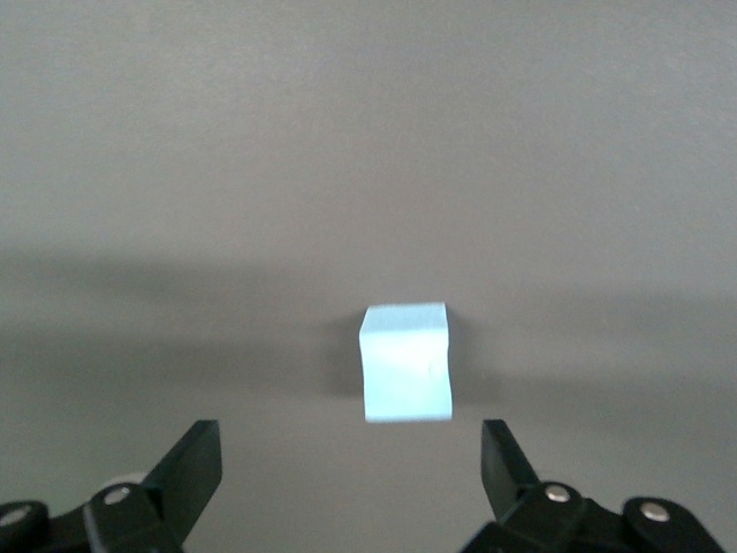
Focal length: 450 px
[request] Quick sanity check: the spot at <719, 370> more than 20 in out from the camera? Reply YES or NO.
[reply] NO.
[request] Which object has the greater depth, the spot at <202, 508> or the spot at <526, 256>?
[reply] The spot at <526, 256>.
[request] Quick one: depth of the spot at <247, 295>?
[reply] The camera is 14 in from the spot at <247, 295>.
